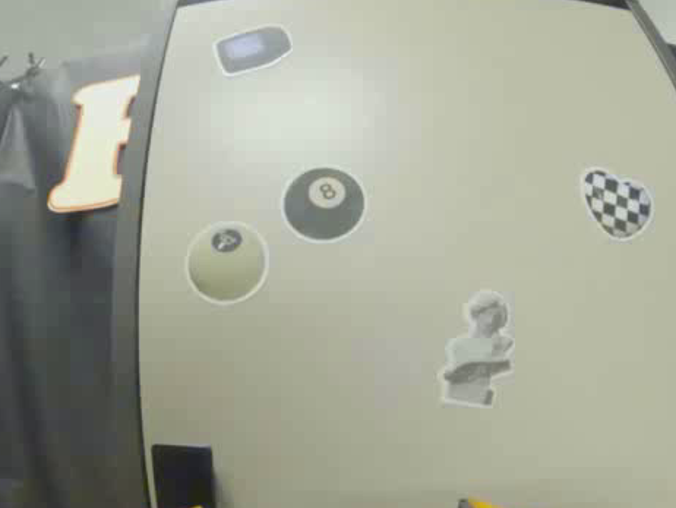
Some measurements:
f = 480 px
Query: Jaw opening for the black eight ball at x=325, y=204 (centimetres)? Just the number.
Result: 4.0
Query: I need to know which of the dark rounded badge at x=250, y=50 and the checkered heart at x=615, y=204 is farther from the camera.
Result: dark rounded badge
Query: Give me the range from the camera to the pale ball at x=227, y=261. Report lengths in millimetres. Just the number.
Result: 234
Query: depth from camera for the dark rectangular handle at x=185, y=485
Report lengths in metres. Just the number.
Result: 0.213
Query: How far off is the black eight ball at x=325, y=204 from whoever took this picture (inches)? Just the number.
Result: 9.2
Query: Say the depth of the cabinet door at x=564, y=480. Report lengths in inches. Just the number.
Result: 8.1
